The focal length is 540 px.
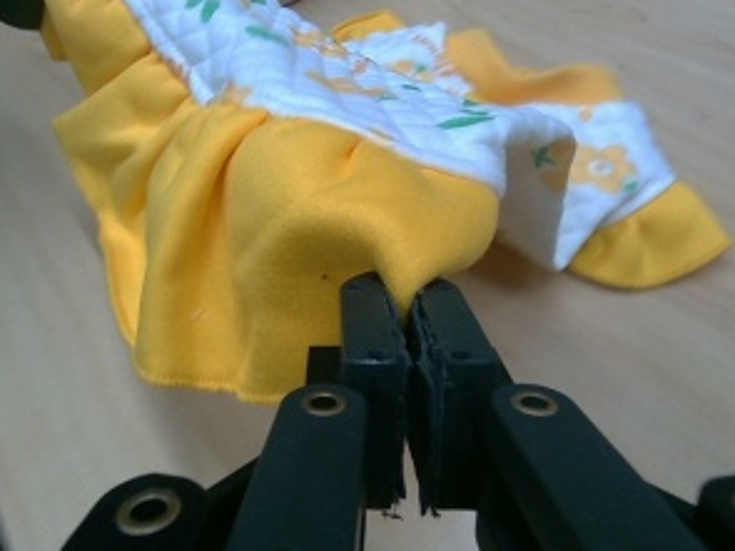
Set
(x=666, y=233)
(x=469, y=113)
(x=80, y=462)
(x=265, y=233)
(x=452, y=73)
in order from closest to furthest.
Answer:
(x=265, y=233)
(x=469, y=113)
(x=80, y=462)
(x=666, y=233)
(x=452, y=73)

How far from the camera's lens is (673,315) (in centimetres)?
20.7

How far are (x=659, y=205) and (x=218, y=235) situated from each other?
0.597ft

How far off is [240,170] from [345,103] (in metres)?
0.044

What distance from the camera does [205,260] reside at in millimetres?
124

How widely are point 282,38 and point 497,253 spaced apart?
0.397 feet

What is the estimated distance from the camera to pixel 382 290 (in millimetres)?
98

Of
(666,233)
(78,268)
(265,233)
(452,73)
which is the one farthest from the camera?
(452,73)

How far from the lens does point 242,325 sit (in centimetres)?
12.1

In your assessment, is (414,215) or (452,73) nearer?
(414,215)

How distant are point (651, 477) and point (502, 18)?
0.953 ft

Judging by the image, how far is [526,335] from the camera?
8.17 inches

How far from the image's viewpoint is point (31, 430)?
202mm

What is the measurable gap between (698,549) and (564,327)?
0.167m

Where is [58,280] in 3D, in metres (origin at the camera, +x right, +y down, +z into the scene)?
(-0.145, 0.002, 0.249)

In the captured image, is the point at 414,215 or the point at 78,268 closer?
the point at 414,215

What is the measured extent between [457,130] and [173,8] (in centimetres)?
11.4

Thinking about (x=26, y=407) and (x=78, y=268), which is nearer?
(x=26, y=407)

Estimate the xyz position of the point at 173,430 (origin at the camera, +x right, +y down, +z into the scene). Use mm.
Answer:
(-72, 57, 197)

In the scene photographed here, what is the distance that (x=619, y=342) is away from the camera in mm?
202

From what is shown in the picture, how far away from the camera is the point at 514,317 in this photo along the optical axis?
0.213 metres

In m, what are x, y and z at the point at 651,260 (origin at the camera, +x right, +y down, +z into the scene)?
(0.112, -0.006, 0.217)

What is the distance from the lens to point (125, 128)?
0.637ft
